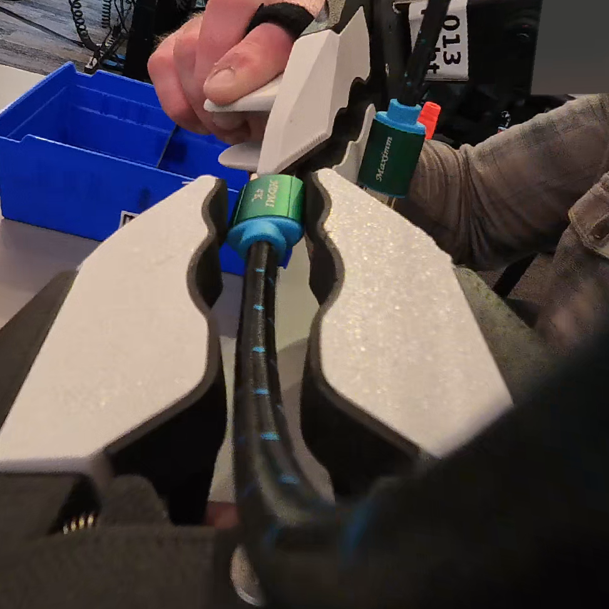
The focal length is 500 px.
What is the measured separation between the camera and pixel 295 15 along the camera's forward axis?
18.3 centimetres

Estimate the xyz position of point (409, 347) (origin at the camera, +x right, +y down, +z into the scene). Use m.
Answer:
(0.016, 0.005, 0.081)

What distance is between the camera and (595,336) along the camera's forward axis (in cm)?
38.8

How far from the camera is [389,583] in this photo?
0.054 m

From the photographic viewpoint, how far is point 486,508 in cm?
5.7

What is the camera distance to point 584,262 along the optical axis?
1.351ft

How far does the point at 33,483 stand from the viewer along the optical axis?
0.062m

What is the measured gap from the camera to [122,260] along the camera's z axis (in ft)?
0.302

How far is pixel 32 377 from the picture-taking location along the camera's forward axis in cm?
7.2

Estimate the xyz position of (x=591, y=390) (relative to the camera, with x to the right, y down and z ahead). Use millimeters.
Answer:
(25, 7, 49)

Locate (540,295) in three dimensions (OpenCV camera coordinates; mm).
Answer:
(205, -15, 468)

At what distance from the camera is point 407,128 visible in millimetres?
156
